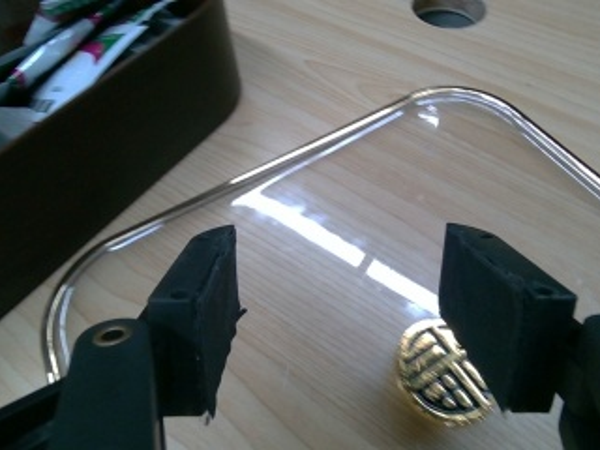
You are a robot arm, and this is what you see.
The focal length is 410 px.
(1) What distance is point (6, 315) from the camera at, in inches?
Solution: About 6.9 inches
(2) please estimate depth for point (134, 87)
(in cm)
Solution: About 17.0 centimetres
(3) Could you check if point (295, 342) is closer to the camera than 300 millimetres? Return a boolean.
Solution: True
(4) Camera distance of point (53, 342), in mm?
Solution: About 169 millimetres
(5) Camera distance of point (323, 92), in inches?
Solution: About 9.4 inches
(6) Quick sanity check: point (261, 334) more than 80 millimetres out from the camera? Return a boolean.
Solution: True
